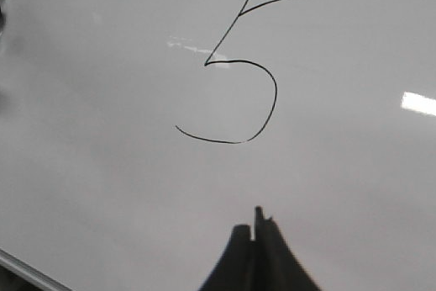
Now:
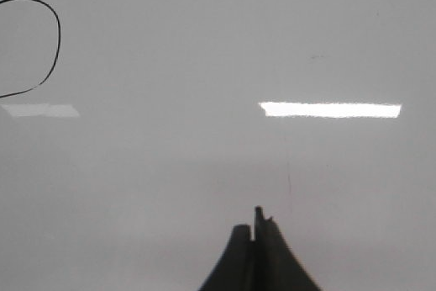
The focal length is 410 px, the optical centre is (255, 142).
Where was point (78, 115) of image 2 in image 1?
[273, 180]
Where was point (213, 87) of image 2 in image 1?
[408, 194]
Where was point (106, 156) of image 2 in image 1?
[289, 225]
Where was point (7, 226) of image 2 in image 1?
[196, 252]
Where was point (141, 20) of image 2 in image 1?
[352, 109]
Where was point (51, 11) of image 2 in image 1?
[271, 77]
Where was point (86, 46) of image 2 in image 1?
[294, 120]
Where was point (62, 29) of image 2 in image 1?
[277, 98]
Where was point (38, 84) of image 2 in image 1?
[246, 142]
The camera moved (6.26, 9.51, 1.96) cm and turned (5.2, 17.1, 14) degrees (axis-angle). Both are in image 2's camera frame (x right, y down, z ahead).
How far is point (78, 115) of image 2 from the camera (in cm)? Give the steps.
Match in image 1: (273, 180)
Lens distortion: small
Corrected for the turn = (273, 180) rotated by (-5.2, -17.1, -14) degrees = (163, 229)
Parallax in y = 229 - 115 = 114 px
Pixels from centre = 229 - 142 = 87 px
Depth = (focal length · move down - pixels from centre · move ahead) / parallax = (410 · 9.51 - 87 · 1.96) / 114 = (3899.1 - 170.52) / 114 = 3728.58 / 114 = 32.7 cm
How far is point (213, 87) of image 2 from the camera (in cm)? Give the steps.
Match in image 1: (408, 194)
Lens distortion: small
Corrected for the turn = (408, 194) rotated by (-5.2, -17.1, -14) degrees = (293, 205)
Parallax in y = 205 - 87 = 118 px
Pixels from centre = 205 - 142 = 63 px
Depth = (focal length · move down - pixels from centre · move ahead) / parallax = (410 · 9.51 - 63 · 1.96) / 118 = (3899.1 - 123.48) / 118 = 3775.62 / 118 = 32.0 cm
